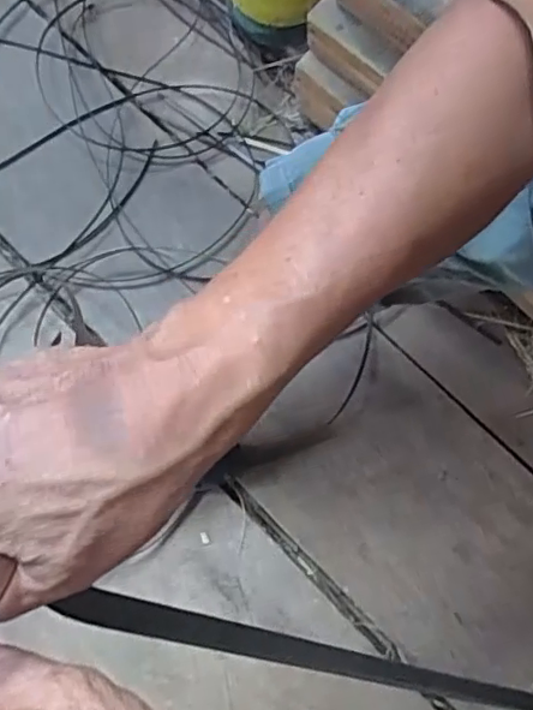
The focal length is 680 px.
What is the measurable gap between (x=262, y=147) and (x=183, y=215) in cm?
15.4

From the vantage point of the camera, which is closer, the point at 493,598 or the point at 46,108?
the point at 493,598

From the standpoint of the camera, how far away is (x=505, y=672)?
31.84 inches

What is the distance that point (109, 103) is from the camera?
0.905 m

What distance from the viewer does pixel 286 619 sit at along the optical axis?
0.822 metres

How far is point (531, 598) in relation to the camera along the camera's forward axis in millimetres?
814

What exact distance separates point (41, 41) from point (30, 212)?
0.257 metres

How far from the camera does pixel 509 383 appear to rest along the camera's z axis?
0.871 meters

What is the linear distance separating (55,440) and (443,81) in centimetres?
19.6

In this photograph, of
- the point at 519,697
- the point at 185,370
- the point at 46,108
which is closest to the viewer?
the point at 185,370

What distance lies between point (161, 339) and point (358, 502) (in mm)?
630

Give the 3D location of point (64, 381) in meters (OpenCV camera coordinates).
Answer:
(-0.071, 0.008, 0.240)

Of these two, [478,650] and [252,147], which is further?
[252,147]

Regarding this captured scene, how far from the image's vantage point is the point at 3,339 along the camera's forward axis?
2.850ft

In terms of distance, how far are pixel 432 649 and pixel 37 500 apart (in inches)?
27.76

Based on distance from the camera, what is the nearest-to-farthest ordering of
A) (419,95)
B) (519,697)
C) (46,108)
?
1. (419,95)
2. (519,697)
3. (46,108)

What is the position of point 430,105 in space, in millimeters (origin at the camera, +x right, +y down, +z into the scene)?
(64, -99, 257)

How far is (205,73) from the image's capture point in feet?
3.052

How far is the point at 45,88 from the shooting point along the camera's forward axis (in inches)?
35.69

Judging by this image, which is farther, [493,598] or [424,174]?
[493,598]

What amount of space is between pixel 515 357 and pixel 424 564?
278 millimetres

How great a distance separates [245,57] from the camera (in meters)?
0.949

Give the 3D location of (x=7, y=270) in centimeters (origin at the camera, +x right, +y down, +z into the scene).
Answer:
(-34.2, -11.4, 88.6)
